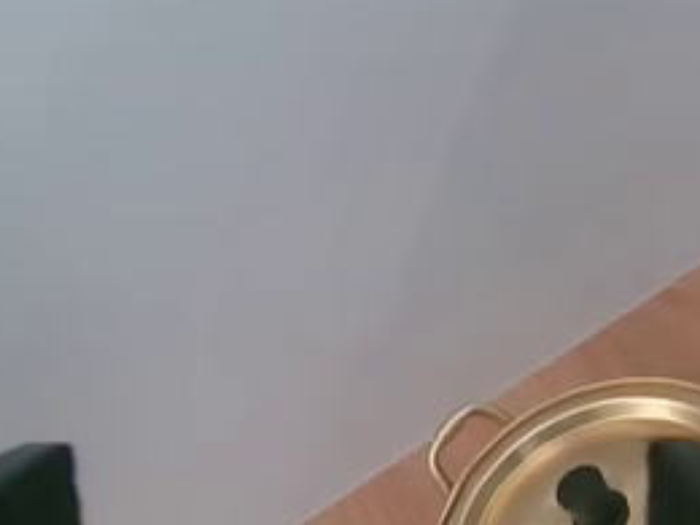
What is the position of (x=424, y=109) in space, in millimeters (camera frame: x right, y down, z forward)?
(42, -85, 575)

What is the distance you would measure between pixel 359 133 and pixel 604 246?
0.595 ft

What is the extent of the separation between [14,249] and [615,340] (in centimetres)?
35.9

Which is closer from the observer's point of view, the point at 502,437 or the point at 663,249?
the point at 502,437

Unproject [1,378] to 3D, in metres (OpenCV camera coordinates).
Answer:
(-0.185, 0.062, 0.589)

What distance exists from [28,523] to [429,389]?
0.567 m

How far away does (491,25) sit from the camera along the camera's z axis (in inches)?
22.11

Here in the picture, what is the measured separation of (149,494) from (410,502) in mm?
156

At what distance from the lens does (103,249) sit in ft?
1.867

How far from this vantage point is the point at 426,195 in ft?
1.969

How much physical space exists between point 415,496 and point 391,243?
16.0 centimetres

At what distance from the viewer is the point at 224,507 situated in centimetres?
66.5

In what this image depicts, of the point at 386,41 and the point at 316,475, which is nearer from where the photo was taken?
the point at 386,41

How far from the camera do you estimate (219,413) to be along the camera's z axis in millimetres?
632

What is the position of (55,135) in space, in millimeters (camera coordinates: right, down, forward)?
(-144, -63, 535)

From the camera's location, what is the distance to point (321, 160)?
575 mm

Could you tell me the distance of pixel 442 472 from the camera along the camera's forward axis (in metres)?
0.646

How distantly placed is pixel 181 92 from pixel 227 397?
18.8 cm

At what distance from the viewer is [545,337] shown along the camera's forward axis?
667mm

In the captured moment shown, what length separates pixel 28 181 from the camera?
21.36 inches

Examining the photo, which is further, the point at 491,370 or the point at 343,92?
the point at 491,370
